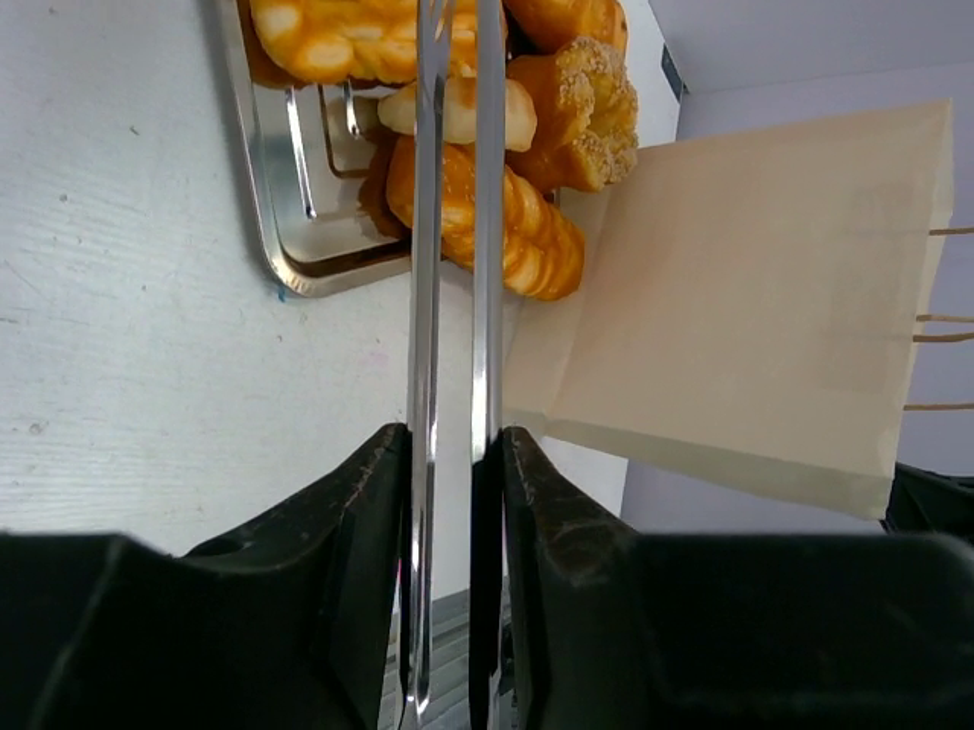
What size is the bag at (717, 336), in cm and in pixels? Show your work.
Real span: about 28.0 cm
Edges: (687, 474), (763, 129)
Apparent span = sqrt((763 - 687)^2 + (474 - 129)^2) = 353 px
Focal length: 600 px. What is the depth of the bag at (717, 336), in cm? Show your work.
Distance = focal length * real span / apparent span = 600 * 28.0 / 353 = 47.6 cm
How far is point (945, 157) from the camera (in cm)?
40.8
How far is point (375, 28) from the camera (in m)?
0.326
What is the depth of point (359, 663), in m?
0.088
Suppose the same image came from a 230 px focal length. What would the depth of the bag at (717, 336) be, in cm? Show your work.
Distance = focal length * real span / apparent span = 230 * 28.0 / 353 = 18.2 cm
